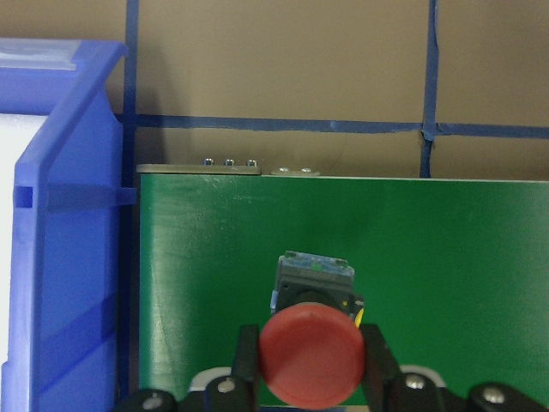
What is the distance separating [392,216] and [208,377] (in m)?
0.17

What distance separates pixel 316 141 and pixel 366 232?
102 mm

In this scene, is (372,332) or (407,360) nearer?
(372,332)

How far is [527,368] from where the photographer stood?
0.848ft

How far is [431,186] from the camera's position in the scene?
10.04 inches

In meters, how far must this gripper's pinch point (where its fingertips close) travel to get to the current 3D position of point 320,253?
0.10

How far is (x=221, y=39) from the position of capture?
0.32 m

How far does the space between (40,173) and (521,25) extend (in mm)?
365

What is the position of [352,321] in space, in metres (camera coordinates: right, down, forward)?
(0.027, 0.040, 0.141)

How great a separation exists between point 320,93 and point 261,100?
1.91 inches

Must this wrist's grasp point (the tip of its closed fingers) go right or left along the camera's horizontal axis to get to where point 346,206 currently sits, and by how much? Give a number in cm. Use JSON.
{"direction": "right", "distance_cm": 3.2}

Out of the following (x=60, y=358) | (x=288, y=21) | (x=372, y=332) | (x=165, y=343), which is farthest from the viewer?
(x=288, y=21)

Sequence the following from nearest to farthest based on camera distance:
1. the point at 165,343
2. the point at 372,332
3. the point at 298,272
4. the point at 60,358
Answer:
1. the point at 372,332
2. the point at 298,272
3. the point at 60,358
4. the point at 165,343

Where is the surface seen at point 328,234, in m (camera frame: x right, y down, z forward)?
(0.033, 0.017, 0.254)

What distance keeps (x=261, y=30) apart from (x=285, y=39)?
21 mm

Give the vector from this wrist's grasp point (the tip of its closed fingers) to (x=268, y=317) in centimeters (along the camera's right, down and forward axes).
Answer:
(-1.8, 1.3, 9.4)

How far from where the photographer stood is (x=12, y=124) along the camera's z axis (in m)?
0.29

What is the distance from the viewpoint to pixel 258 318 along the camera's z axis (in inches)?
10.02

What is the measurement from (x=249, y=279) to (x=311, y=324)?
122 millimetres

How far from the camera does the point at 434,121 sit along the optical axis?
326 millimetres

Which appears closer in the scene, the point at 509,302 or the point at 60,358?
the point at 60,358

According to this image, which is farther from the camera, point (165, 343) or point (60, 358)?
point (165, 343)

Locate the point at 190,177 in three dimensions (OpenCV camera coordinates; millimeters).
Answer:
(-55, -19, 252)

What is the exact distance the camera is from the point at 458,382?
258mm

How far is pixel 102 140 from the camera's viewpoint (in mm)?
273

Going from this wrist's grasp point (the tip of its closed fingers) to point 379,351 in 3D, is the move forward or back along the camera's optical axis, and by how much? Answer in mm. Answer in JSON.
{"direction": "back", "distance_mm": 26}

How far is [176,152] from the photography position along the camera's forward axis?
0.32 meters
